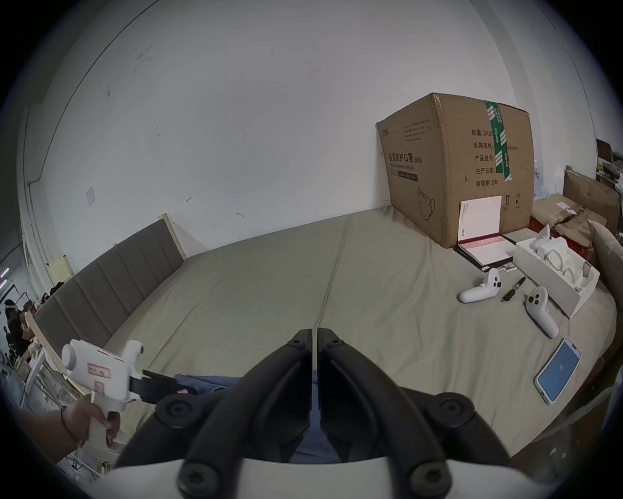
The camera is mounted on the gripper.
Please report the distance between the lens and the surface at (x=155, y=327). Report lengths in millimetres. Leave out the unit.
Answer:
539
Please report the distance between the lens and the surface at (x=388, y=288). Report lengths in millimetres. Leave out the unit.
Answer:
466
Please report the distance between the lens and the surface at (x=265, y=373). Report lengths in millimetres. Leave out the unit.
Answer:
65
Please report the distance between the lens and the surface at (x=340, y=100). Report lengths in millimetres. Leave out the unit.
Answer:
843
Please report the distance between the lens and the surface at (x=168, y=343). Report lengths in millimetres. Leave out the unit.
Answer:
450
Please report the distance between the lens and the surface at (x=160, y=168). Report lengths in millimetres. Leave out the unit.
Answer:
999
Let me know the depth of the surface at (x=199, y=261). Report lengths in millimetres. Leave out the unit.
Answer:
1104
